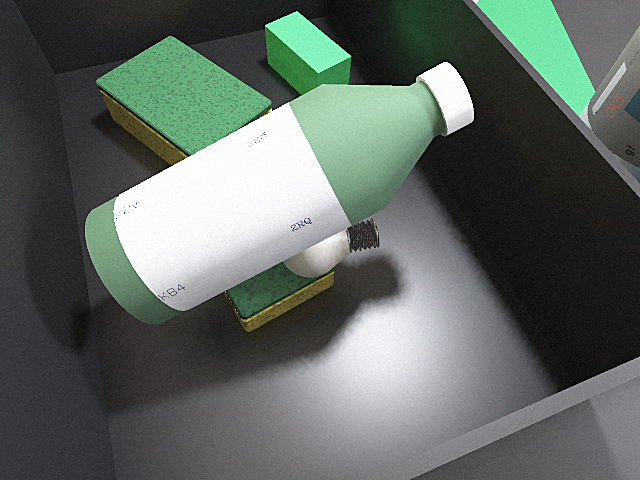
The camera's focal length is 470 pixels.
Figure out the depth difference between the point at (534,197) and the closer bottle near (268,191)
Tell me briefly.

by 2.4 inches

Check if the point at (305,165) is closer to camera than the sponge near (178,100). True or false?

true

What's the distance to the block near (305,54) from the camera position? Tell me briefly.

It's roughly 14.0 inches from the lens.

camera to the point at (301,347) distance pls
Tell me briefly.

10.9 inches or so.

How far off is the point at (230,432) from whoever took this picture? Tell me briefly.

Close to 9.9 inches.

